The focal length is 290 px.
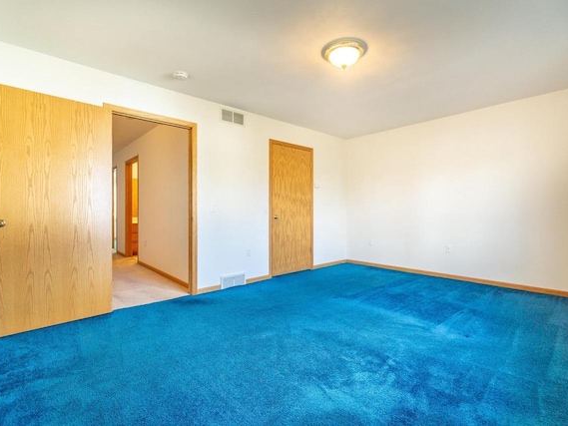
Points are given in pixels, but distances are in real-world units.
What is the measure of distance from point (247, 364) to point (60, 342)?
157cm

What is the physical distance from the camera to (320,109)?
4.17m

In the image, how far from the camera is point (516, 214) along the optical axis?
3.83m

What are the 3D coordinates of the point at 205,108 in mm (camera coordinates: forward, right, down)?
(3869, -1034, -1380)

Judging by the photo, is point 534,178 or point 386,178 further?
point 386,178

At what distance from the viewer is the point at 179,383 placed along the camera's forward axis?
70.5 inches

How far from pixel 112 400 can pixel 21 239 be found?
1.78m

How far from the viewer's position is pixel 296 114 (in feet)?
14.5

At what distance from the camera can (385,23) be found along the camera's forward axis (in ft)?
7.27

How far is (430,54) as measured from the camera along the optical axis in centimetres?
264

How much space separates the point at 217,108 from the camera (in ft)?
13.1

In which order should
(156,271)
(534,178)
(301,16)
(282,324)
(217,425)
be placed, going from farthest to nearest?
(156,271) > (534,178) > (282,324) > (301,16) > (217,425)

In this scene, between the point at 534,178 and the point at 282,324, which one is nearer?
the point at 282,324

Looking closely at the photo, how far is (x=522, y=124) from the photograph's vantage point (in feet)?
12.4

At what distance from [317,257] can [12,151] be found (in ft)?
14.2

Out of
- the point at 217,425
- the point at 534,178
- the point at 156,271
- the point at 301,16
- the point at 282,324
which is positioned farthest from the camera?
the point at 156,271

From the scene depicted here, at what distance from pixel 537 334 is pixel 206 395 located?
2697mm

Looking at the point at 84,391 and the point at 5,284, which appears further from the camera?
the point at 5,284

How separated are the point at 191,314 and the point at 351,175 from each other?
4.11m

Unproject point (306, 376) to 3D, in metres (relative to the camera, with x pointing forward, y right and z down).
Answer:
(1.84, 0.15, 1.03)

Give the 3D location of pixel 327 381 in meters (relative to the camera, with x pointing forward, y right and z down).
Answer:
(1.78, 0.27, 1.03)

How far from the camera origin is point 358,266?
5.43 meters

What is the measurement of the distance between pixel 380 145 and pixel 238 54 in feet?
11.4
